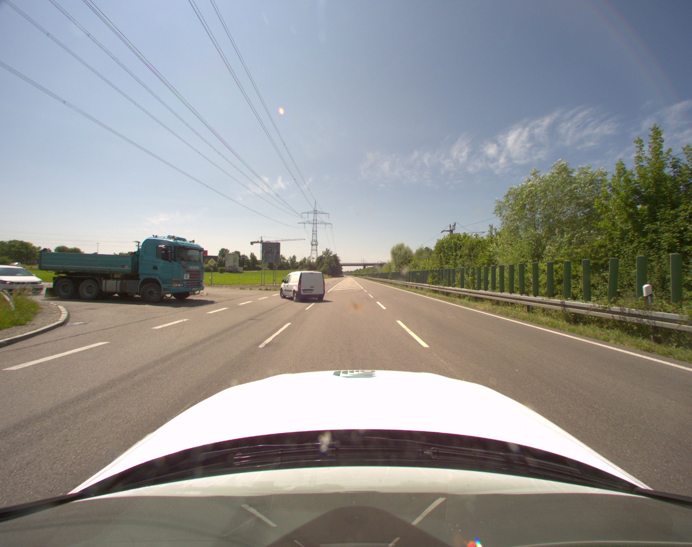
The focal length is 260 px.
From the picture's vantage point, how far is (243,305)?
12920mm

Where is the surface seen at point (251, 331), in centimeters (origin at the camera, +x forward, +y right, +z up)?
(708, -273, -159)

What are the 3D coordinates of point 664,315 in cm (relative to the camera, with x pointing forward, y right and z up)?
(524, 635, -86)

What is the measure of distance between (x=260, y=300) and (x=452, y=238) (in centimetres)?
1770

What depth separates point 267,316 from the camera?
9703 mm

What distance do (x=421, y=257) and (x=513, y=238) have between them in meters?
22.5

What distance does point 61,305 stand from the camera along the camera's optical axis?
10.9m

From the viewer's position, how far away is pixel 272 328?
744 centimetres

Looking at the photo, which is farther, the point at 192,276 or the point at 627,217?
the point at 192,276

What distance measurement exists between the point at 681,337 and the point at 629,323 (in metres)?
0.89

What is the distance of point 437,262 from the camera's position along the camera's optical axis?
1022 inches

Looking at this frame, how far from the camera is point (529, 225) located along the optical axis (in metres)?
13.4

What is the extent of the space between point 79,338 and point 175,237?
883cm

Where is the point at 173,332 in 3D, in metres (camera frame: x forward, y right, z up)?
(7.04, -4.83, -1.63)

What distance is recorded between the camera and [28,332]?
675 cm

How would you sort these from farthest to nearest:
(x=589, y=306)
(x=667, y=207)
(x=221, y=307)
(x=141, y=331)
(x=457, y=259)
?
1. (x=457, y=259)
2. (x=221, y=307)
3. (x=667, y=207)
4. (x=141, y=331)
5. (x=589, y=306)

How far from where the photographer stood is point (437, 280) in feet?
63.9

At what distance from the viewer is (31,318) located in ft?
26.9

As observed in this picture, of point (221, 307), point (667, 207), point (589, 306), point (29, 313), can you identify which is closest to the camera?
point (589, 306)

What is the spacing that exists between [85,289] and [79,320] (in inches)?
263

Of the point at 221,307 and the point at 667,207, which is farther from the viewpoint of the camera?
the point at 221,307

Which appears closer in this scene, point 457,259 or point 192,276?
point 192,276

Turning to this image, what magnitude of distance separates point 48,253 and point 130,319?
9705 mm
